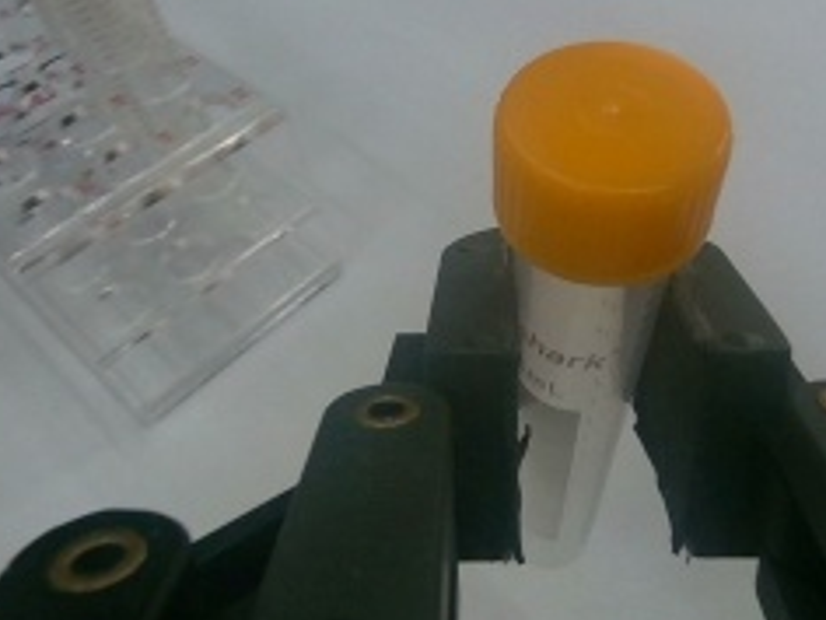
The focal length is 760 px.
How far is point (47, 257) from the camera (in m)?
0.180
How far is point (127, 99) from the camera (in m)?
0.214
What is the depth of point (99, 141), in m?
0.206
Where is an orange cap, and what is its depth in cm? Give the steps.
Position in the image: (610, 117)
Endpoints: (612, 43), (612, 281)
Size in the image = 281 − 43 = 238 px
True size ≈ 2.0 cm
Depth = focal length × true size ÷ size in the image = 760 × 2.0 ÷ 238 = 6.4 cm
